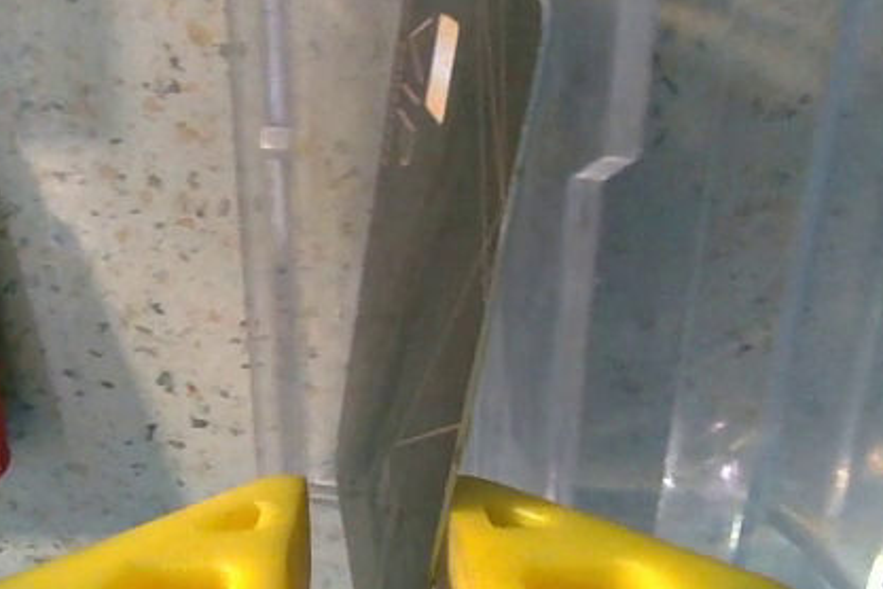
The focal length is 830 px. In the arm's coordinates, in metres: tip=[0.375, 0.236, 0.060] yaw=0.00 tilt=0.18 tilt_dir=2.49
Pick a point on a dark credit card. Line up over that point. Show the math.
Dark credit card: at (441, 304)
Where the gripper would land: (371, 512)
Offset right in the image ~ 0.007 m
Offset up in the image ~ 0.025 m
Image right, in the arm's axes = (cos(yaw), sin(yaw)) = (cos(0.00), sin(0.00)) = (1.000, 0.000)
Image up, in the arm's axes = (-sin(yaw), cos(yaw)) = (0.000, 1.000)
Move = offset right * image right + offset up * image up = 0.007 * (1.000, 0.000) + 0.025 * (0.000, 1.000) = (0.007, 0.025) m
New position = tip + move = (0.375, 0.236) + (0.007, 0.025) = (0.382, 0.261) m
Length of the move = sqrt(0.007**2 + 0.025**2) = 0.026 m
Lined up already (within 0.02 m)? 0.026 >= 0.02, so no
